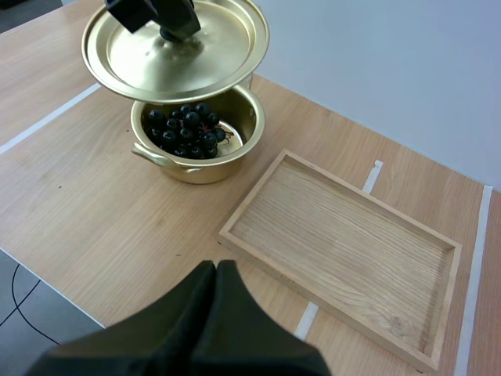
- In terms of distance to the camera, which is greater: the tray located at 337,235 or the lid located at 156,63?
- The tray
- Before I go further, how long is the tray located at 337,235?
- Around 26.0 cm
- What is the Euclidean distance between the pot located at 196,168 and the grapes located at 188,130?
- Around 6.3 cm
